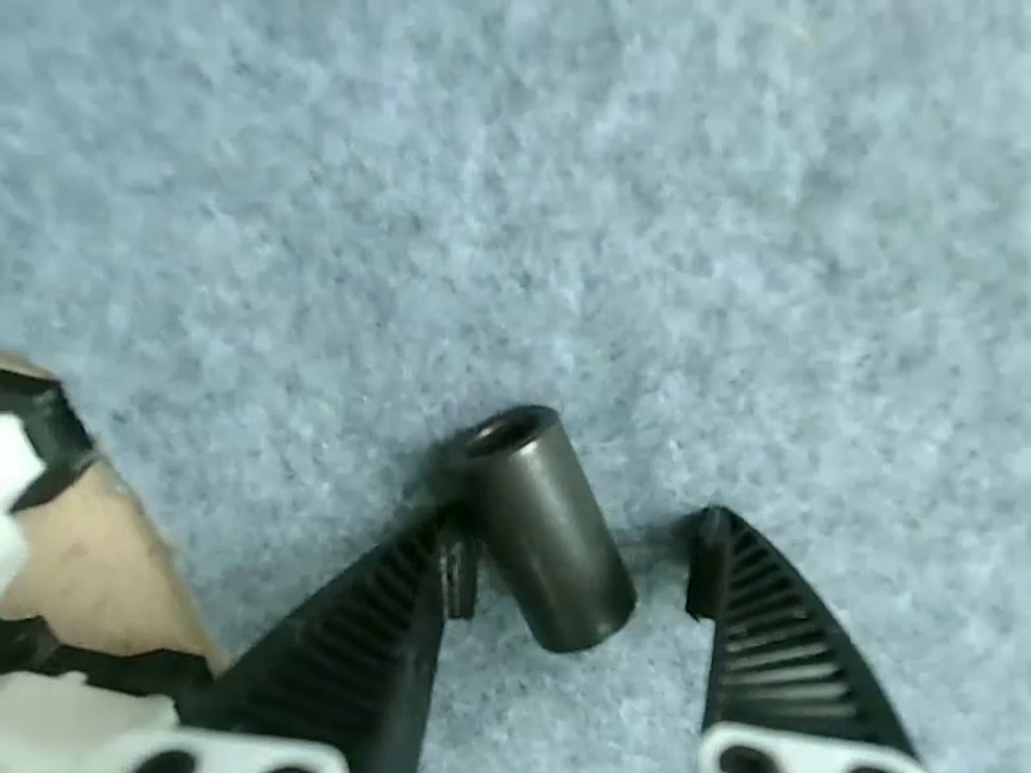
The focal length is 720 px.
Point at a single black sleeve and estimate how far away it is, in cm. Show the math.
Position in the image: (538, 524)
Edge pixels: (492, 418), (595, 645)
Size in pixels = sqrt((595 - 492)**2 + (645 - 418)**2) = 249 px
Physical size ~ 3.7 cm
Depth = focal length * physical size / size in pixels = 720 * 3.7 / 249 = 10.7 cm
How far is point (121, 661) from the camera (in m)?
0.128
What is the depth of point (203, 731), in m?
0.074
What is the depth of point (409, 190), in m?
0.101
